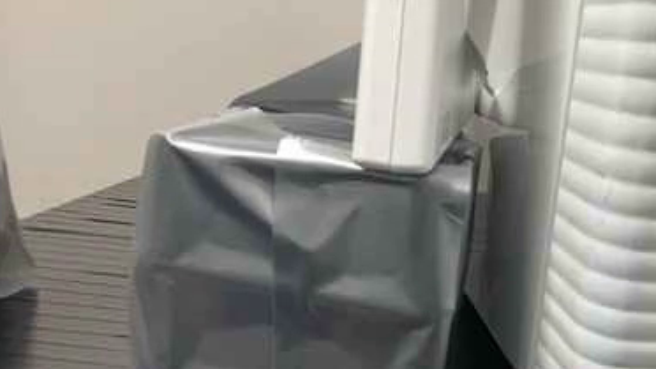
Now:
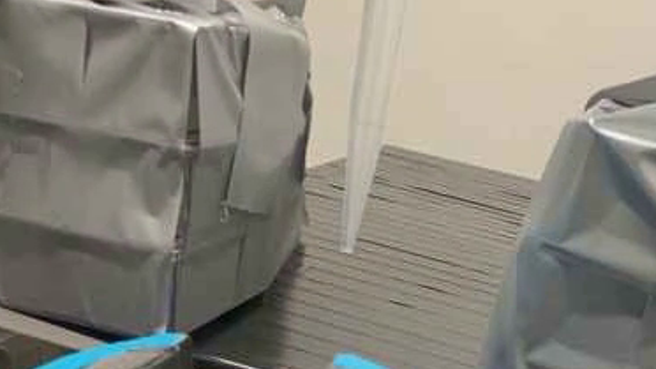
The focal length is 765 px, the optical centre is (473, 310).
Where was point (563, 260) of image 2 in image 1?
[180, 278]
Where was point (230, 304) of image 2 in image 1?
out of view
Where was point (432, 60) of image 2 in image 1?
[199, 73]
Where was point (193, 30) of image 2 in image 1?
out of view
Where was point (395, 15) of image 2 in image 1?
out of view
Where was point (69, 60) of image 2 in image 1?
out of view
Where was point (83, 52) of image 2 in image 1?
out of view
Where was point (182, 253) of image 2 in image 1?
out of view
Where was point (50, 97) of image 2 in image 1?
out of view
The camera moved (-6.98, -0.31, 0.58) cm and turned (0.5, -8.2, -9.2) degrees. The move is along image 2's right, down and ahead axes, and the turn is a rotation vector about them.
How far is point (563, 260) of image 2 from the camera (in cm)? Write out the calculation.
Match in image 1: (180, 278)
Lens distortion: small
Without the rotation = (180, 278) rotated by (-0.5, 8.2, 9.2) degrees = (307, 250)
Shift in x = 307 - 563 = -256 px
Pixels from centre = 307 - 473 = -166 px
Depth = (focal length * move right - pixels from centre * move ahead) / shift = (765 * (-6.98) - (-166) * 0.58) / (-256) = (-5339.7 - (-96.28)) / (-256) = -5243.42 / (-256) = 20.5 cm
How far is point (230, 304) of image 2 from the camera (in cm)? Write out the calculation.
Match in image 1: out of view, so can't triangulate
Depth by eye: about 30.5 cm
